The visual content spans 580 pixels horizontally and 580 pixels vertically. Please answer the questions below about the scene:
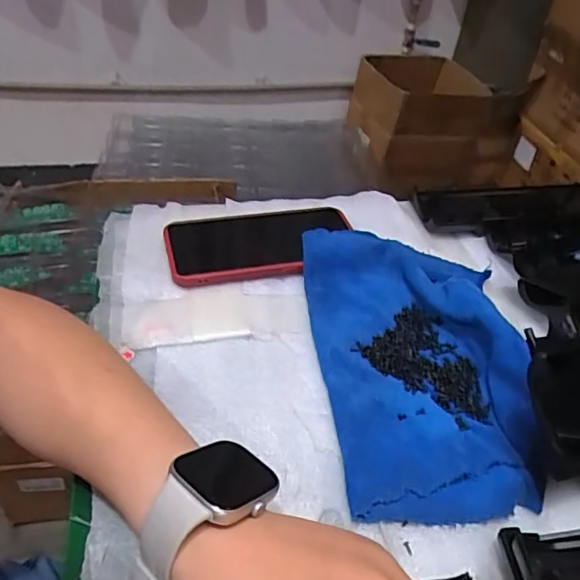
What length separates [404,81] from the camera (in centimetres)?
153.7

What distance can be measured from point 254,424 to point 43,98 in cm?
139.6

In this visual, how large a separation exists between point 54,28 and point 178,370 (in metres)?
1.363

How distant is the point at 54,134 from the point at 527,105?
1400mm

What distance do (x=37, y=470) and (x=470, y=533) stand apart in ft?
2.724

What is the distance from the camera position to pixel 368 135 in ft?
5.427

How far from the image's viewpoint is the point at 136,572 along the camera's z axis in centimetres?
26.7

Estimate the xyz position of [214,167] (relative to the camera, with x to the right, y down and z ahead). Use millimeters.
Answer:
(-210, -341, 1464)

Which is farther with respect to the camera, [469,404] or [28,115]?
[28,115]

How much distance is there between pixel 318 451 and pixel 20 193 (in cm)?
96.3

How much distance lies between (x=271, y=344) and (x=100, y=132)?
1286 millimetres

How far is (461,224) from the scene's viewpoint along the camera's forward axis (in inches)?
19.37

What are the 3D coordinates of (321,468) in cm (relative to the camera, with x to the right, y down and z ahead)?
(1.8, 10.6, 31.4)

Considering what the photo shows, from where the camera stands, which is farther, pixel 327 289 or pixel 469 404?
pixel 327 289

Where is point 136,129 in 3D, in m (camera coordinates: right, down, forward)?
(-0.448, -0.468, 1.541)

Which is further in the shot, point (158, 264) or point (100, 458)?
point (158, 264)

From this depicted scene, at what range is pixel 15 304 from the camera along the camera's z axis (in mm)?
334

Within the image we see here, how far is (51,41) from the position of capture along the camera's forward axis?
1.384m

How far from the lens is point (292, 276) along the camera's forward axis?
438 millimetres

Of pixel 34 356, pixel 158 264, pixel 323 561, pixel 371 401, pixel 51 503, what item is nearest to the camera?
pixel 323 561

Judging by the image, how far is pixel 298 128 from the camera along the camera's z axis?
1.592 m

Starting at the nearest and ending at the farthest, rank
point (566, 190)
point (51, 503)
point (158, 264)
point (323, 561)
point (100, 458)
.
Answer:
point (323, 561), point (100, 458), point (158, 264), point (566, 190), point (51, 503)

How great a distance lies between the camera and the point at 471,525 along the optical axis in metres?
0.294
